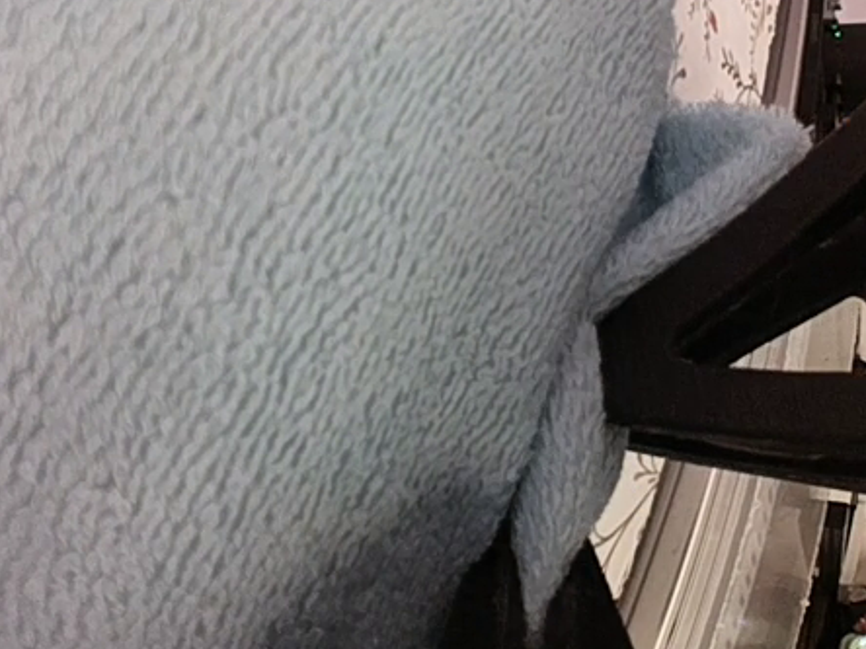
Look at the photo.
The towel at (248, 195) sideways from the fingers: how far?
That's 0.9 in left.
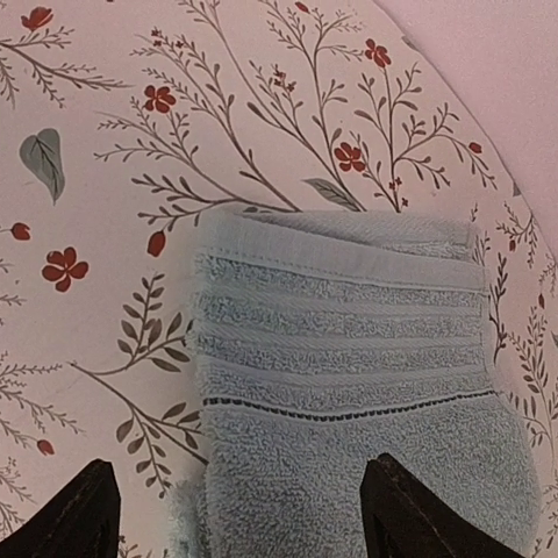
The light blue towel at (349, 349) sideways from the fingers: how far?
That's 1.8 in right.
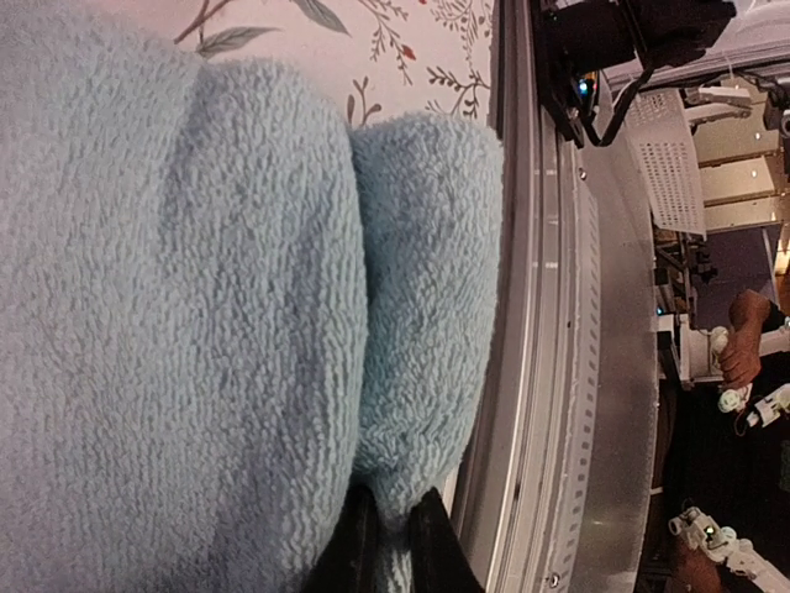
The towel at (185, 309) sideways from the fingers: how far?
That's 1.4 in left.
